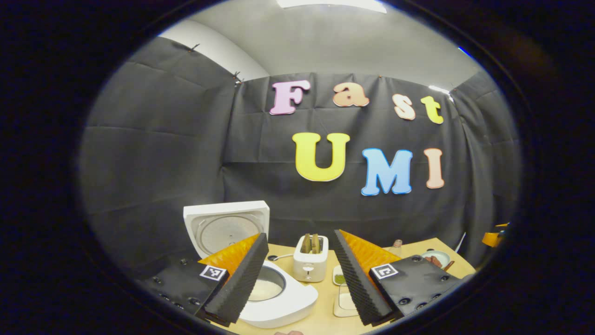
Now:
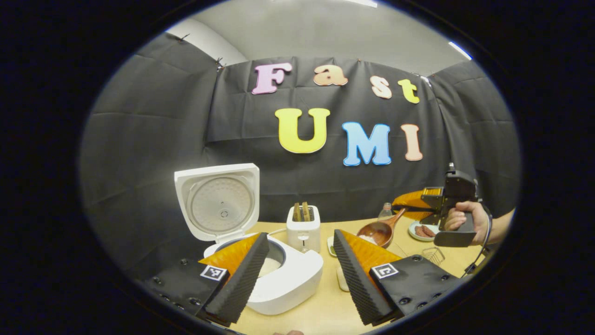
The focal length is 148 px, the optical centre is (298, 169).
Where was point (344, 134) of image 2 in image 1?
[364, 161]
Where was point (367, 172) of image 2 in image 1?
[386, 202]
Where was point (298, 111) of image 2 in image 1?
[316, 136]
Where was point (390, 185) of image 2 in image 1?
[408, 215]
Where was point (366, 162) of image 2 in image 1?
[385, 191]
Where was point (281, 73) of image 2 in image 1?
[300, 92]
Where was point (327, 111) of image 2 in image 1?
[347, 137]
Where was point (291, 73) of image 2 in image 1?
[309, 92]
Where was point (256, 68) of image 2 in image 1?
[274, 85]
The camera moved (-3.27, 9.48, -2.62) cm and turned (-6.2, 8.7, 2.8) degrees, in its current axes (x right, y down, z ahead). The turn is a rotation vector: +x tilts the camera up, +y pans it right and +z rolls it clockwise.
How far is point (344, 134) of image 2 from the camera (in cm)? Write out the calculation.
Match in image 1: (364, 161)
Lens distortion: too large to triangulate
Estimated depth ≈ 92.2 cm
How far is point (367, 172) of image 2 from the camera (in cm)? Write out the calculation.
Match in image 1: (386, 202)
Lens distortion: too large to triangulate
Estimated depth ≈ 93.4 cm
